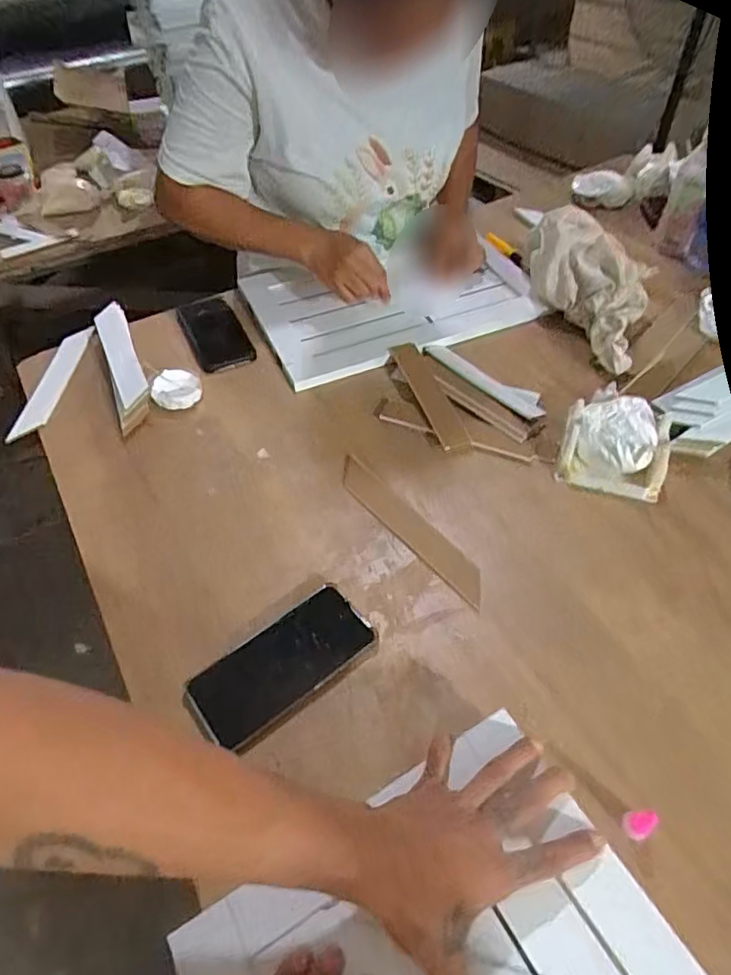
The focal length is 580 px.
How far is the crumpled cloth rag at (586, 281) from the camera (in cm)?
79.3
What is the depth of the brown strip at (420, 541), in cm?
62.7
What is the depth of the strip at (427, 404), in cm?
75.0
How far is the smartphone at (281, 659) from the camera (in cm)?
51.7
